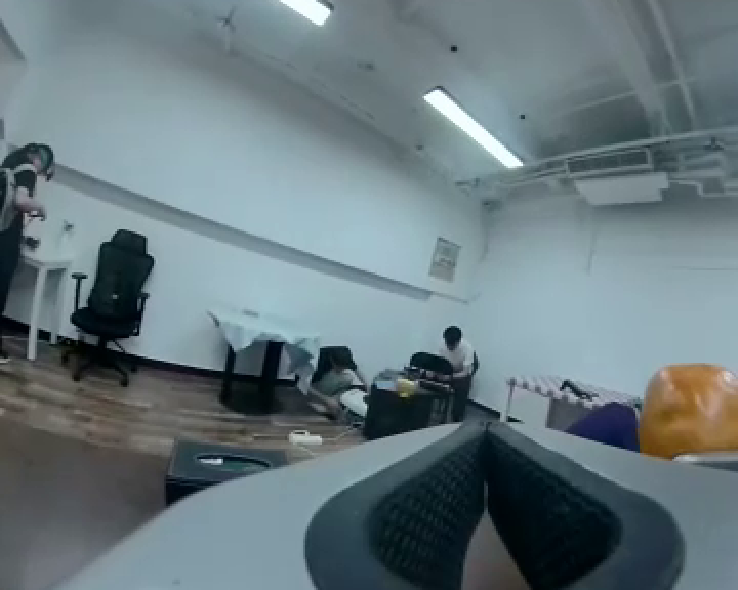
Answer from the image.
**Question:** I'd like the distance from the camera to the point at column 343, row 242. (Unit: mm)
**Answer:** 3581 millimeters

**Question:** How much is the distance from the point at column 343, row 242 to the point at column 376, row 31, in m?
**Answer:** 2.170 meters

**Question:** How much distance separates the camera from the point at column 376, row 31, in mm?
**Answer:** 2273 millimeters

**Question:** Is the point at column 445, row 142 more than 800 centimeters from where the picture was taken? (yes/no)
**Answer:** no

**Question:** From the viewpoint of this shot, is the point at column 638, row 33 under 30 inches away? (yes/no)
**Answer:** no

